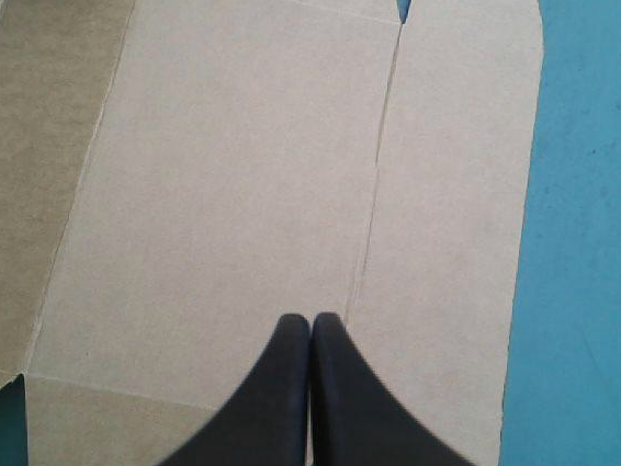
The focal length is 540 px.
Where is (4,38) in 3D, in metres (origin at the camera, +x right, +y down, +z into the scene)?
(-0.204, -0.130, 0.357)

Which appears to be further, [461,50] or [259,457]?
[461,50]

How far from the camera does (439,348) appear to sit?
340 millimetres

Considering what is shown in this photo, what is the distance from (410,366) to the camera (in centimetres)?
33.7

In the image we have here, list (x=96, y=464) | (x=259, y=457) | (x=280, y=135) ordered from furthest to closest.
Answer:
(x=280, y=135), (x=96, y=464), (x=259, y=457)

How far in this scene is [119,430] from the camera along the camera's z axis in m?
0.322

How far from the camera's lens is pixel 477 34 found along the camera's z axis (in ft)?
1.252

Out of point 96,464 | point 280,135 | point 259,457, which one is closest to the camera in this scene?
point 259,457

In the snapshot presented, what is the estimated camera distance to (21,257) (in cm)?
33.4

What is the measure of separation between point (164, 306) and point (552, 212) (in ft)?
0.843

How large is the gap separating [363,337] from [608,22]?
0.933 ft

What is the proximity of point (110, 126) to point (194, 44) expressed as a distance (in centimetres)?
8.2

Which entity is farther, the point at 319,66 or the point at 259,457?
the point at 319,66

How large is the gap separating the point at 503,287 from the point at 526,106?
4.96 inches

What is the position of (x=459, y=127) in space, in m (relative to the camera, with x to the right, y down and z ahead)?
(0.101, -0.072, 0.368)

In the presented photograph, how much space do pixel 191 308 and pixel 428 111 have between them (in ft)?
0.670

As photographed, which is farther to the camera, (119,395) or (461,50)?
(461,50)

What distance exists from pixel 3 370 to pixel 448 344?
0.875ft

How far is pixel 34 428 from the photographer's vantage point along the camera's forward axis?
1.048 feet

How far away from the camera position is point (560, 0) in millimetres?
390

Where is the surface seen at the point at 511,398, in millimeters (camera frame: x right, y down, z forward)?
(122, 100, 337)

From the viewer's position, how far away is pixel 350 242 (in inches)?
13.76

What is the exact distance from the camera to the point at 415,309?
34.4 centimetres
